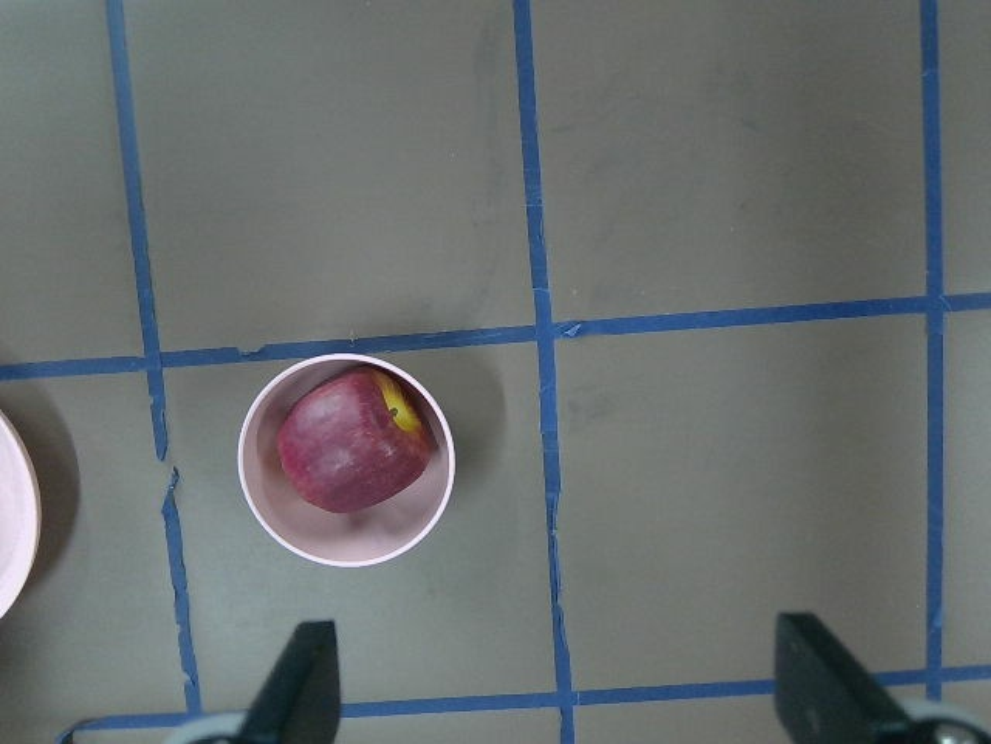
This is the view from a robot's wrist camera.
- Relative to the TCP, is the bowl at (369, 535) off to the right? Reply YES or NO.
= NO.
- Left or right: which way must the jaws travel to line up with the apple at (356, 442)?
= left
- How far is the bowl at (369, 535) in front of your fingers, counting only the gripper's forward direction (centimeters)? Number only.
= 25.2
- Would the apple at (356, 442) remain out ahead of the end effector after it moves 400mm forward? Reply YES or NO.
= NO.
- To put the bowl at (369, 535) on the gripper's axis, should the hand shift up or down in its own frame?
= down
